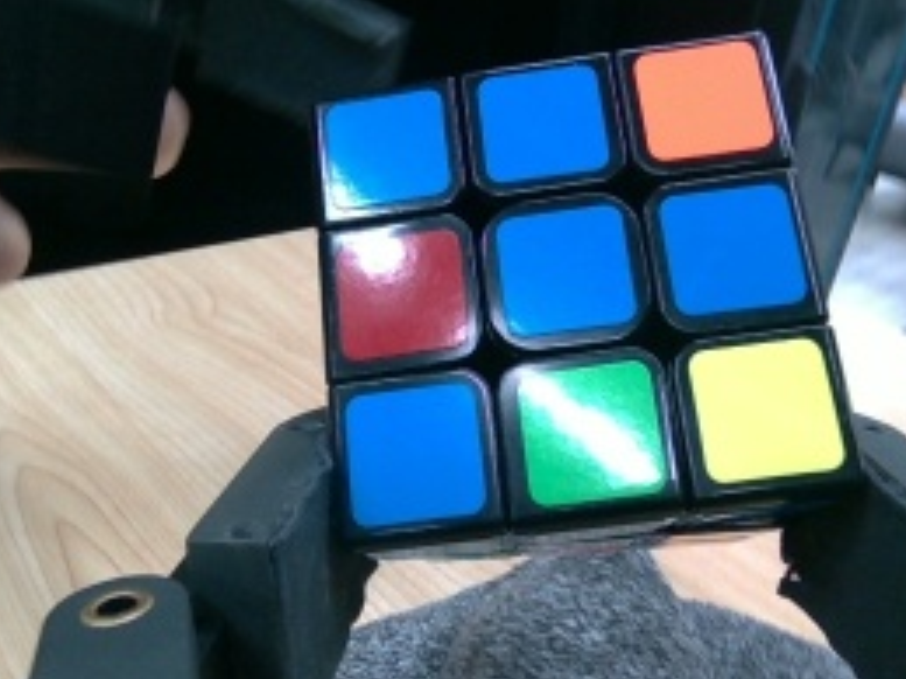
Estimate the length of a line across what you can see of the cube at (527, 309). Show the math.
Real span ≈ 5.2 cm
Opposite edges: (325, 338), (813, 270)
Span in pixels = √((813 − 325)² + (338 − 270)²) = 493 px
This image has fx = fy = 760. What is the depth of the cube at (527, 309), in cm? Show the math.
Distance = focal length × real span ÷ span in pixels = 760 × 5.2 ÷ 493 = 8.0 cm
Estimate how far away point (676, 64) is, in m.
0.084
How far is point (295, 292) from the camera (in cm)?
44.4
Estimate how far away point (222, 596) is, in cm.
6.5
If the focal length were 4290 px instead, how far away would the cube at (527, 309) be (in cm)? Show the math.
Distance = focal length × real span ÷ span in pixels = 4290 × 5.2 ÷ 493 = 45.2 cm
